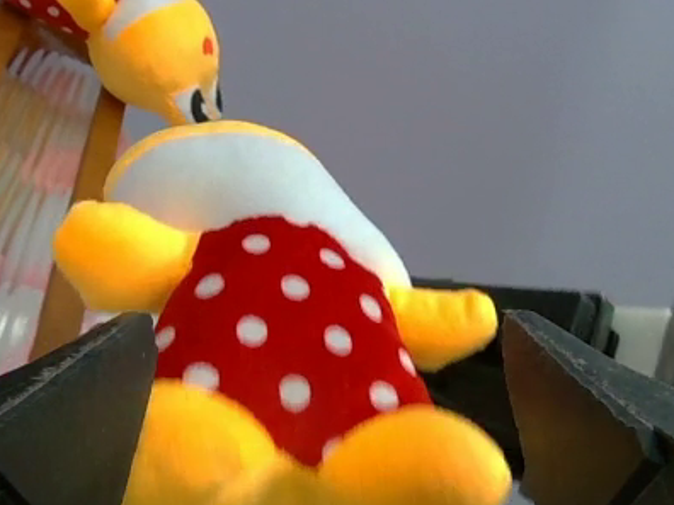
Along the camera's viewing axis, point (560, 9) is 25.7 in out.
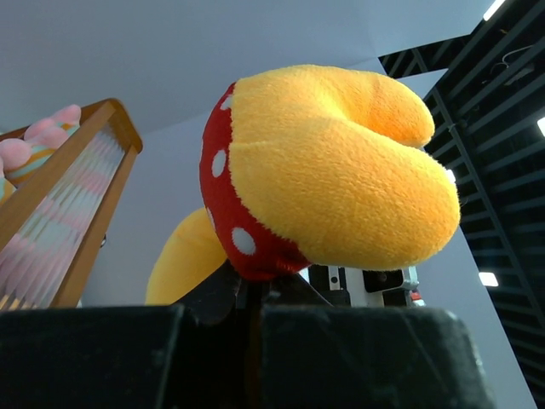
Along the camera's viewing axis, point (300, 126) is 3.4 in out.
